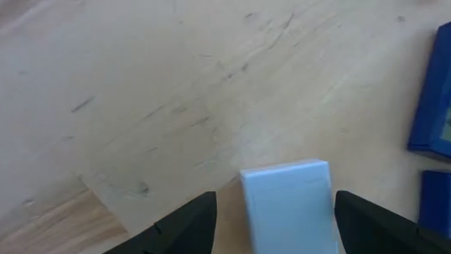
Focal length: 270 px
How far up or down in the gripper frame must the TCP shift to be aligned with the white block at (289, 226)? down by 0.8 cm
Which direction and how far sideways to align the fingertips with the white block at (289, 226)? right by 0.4 cm
